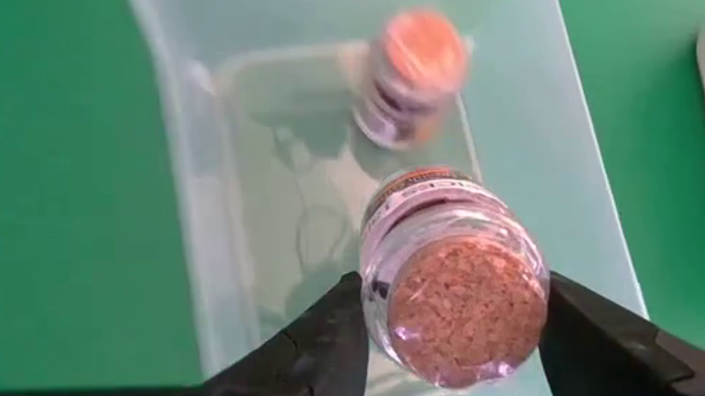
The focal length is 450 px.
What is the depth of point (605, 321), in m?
0.075
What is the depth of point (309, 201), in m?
0.211
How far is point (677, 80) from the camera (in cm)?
26.6
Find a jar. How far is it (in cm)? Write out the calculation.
Pixel: (455, 276)
Opposite edges: (363, 278), (547, 278)
Span in the image = 547 − 363 = 184 px
True span ≈ 3.7 cm
Distance = focal length × true span / span in the image = 450 × 3.7 / 184 = 9.0 cm
